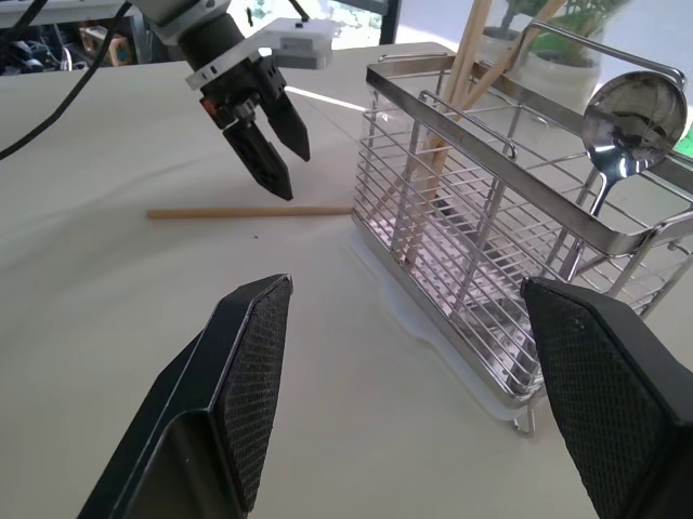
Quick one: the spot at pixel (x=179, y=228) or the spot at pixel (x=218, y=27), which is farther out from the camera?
the spot at pixel (x=179, y=228)
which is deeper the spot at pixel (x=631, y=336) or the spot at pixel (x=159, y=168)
the spot at pixel (x=159, y=168)
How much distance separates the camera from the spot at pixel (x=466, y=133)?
21.4 cm
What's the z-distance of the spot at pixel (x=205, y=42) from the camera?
29.6 cm
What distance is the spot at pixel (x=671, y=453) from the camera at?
5.7 cm
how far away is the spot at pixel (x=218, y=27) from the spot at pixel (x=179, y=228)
15.6 cm
